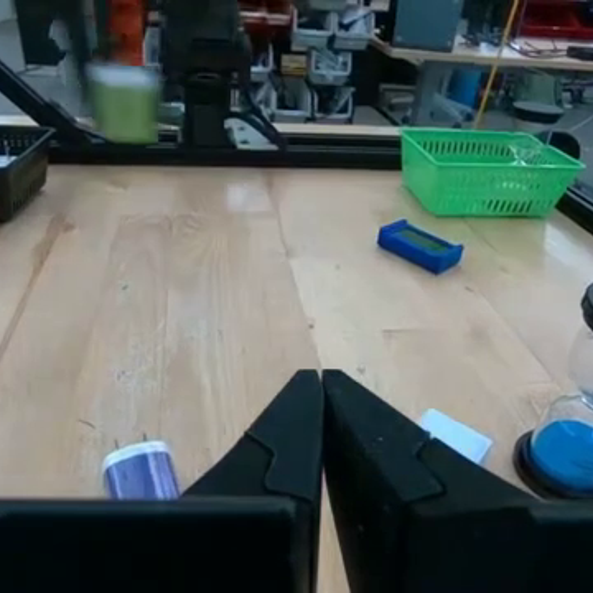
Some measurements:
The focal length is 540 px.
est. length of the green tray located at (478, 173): 0.161 meters
